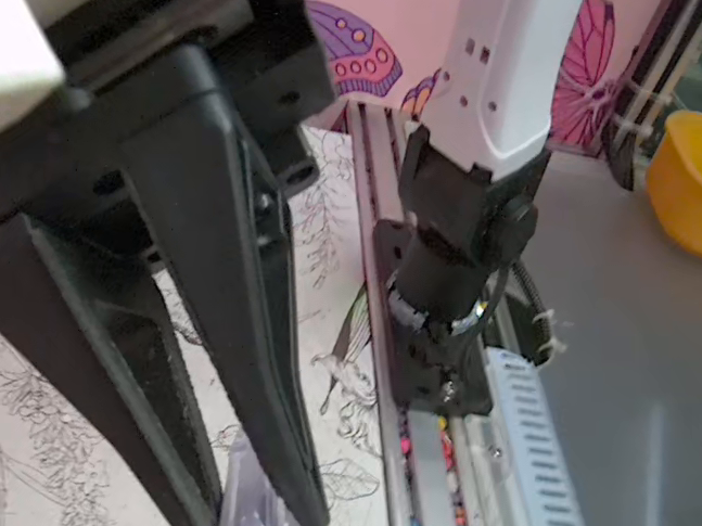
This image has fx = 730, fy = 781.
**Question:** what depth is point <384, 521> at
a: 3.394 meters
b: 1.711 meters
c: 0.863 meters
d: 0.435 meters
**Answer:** d

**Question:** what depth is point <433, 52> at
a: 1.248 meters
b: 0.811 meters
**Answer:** b

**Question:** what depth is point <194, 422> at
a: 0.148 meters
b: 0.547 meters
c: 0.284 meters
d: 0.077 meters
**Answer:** a

